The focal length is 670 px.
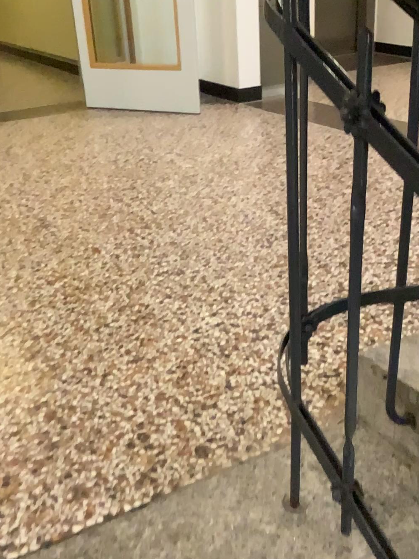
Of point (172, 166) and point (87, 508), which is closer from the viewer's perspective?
point (87, 508)

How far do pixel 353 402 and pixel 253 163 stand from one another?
237 centimetres

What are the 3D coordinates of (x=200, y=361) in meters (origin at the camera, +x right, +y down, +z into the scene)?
(-0.02, 0.20, 1.64)

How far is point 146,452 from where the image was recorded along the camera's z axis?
1.33 m

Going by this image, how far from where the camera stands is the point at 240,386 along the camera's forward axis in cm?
154

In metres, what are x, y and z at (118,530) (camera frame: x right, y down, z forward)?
(-0.16, 0.43, 1.13)

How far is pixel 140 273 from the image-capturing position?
215 cm

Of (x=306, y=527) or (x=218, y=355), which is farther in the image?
(x=218, y=355)

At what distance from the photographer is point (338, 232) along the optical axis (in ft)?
7.87

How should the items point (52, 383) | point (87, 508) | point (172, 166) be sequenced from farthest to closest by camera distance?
point (172, 166), point (52, 383), point (87, 508)

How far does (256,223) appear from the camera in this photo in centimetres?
250

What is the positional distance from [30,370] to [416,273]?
0.96m

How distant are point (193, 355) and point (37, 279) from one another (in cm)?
73

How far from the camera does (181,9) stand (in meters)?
4.14

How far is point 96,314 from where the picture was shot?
1903 millimetres

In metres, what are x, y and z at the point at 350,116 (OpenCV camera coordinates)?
(0.16, -0.18, 0.75)

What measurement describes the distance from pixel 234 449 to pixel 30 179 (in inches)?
89.9

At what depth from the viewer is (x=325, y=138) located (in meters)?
3.74

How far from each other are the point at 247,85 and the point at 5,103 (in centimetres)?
178

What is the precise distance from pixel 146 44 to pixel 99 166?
5.66ft

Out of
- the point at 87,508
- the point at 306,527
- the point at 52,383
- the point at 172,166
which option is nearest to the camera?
the point at 306,527

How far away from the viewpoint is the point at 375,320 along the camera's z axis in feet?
5.33
